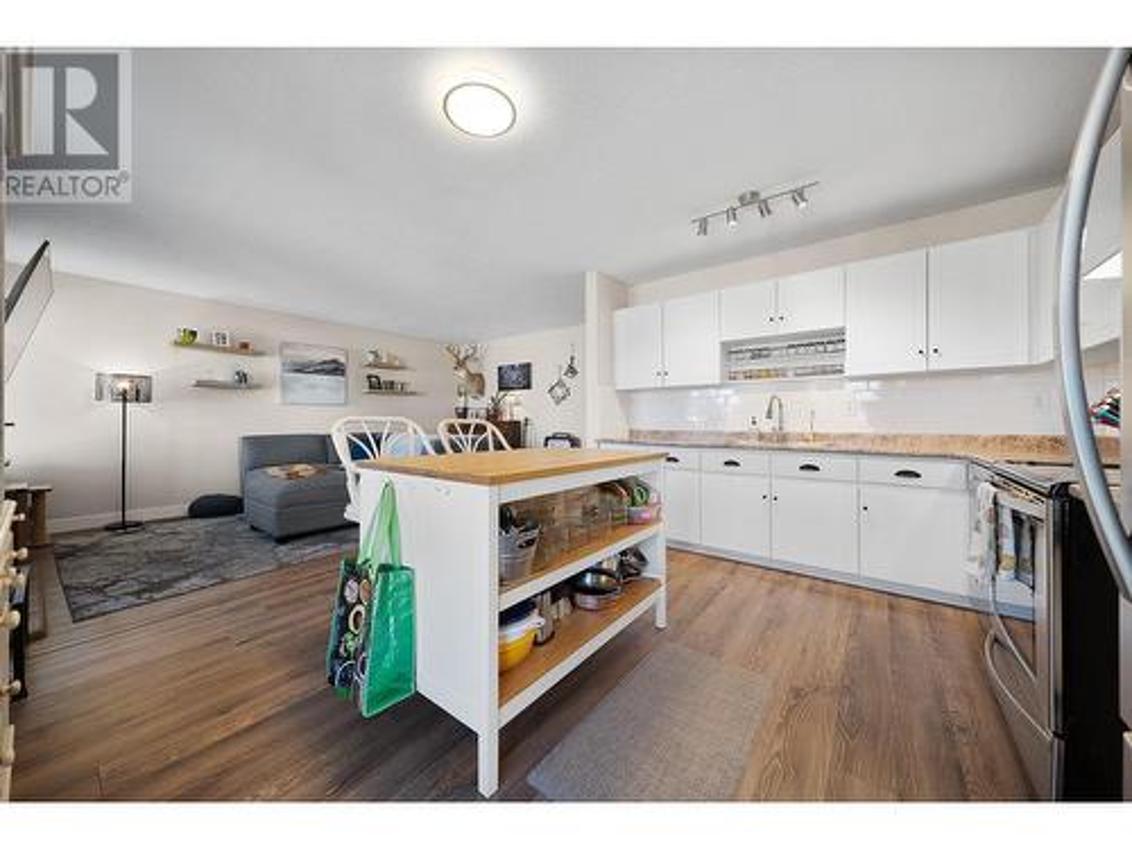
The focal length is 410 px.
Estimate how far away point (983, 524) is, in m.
1.497
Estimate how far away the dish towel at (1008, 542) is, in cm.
133.4
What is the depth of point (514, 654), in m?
1.256
